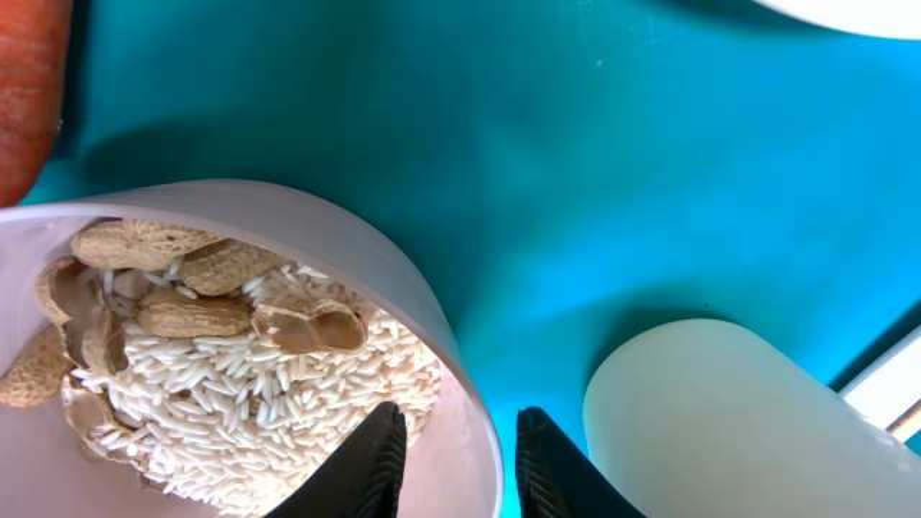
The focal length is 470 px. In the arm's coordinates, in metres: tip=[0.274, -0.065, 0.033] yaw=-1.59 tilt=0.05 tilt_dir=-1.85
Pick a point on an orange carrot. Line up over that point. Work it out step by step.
Orange carrot: at (30, 128)
Where the gripper would land: (453, 322)
Gap right in the picture ≈ -0.083 m
Gap up in the picture ≈ 0.054 m
Picture right, in the arm's axes = (cos(yaw), sin(yaw)) = (cos(-1.59), sin(-1.59)) = (-0.019, -1.000)
Picture up, in the arm's axes = (-sin(yaw), cos(yaw)) = (1.000, -0.019)
Move = gap right × picture right + gap up × picture up = -0.083 × (-0.019, -1.000) + 0.054 × (1.000, -0.019) = (0.056, 0.082) m
Goal = tip + move = (0.274, -0.065) + (0.056, 0.082) = (0.330, 0.017) m
Length of the move = √(0.056² + 0.082²) = 0.099 m
Lined up already (within 0.02 m)? 0.099 ≥ 0.02, so no
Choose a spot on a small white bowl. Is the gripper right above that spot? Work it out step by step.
Small white bowl: at (36, 445)
Where the gripper would land: (453, 322)
Gap right in the picture ≈ -0.100 m
Gap up in the picture ≈ -0.017 m
Picture right, in the arm's axes = (cos(yaw), sin(yaw)) = (cos(-1.59), sin(-1.59)) = (-0.019, -1.000)
Picture up, in the arm's axes = (-sin(yaw), cos(yaw)) = (1.000, -0.019)
Move = gap right × picture right + gap up × picture up = -0.100 × (-0.019, -1.000) + (-0.017) × (1.000, -0.019) = (-0.015, 0.100) m
Goal = tip + move = (0.274, -0.065) + (-0.015, 0.100) = (0.259, 0.035) m
Length of the move = √((-0.015)² + 0.100²) = 0.101 m
Lined up (within 0.02 m)? 0.101 ≥ 0.02, so no
